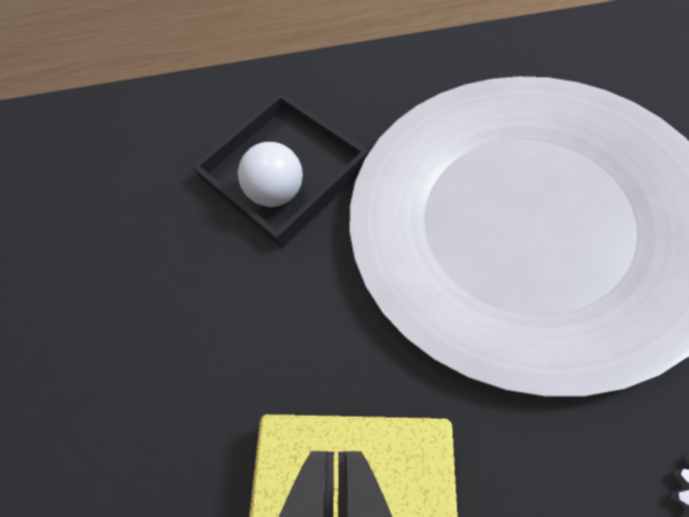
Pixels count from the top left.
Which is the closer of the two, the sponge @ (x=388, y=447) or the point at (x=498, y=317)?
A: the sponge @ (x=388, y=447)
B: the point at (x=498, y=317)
A
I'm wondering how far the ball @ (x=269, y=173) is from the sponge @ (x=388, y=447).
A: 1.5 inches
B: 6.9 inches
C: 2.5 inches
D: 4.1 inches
B
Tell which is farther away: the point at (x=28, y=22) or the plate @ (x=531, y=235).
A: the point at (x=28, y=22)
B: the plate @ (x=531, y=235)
A
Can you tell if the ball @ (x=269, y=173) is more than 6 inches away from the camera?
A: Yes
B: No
A
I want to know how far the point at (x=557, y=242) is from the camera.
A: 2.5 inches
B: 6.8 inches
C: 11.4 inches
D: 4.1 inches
C
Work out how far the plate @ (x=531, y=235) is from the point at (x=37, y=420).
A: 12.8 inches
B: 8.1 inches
A
